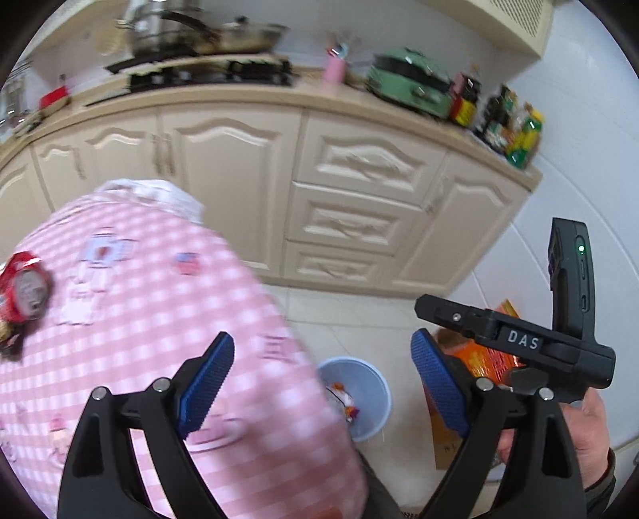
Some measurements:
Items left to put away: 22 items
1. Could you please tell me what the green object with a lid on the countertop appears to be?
It appears to be a green cooking appliance with a lid, such as an electric cooker.
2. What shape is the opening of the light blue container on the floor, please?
Round
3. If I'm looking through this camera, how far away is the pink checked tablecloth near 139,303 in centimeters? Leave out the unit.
17.3
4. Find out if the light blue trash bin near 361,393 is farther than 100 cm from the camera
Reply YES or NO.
NO
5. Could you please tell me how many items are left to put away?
22 items
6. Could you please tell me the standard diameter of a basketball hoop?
18 inches (about 46 cm)
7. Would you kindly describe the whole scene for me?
This is a kitchen with cream cabinets, a wooden-edged countertop holding pots and bottles, and a pale tiled floor. A table with a pink and white checked cloth is in the foreground, and a light blue container stands on the floor beyond it. Black gripper jaws with blue pads reach in from the bottom, and a person's hand is visible on the right.
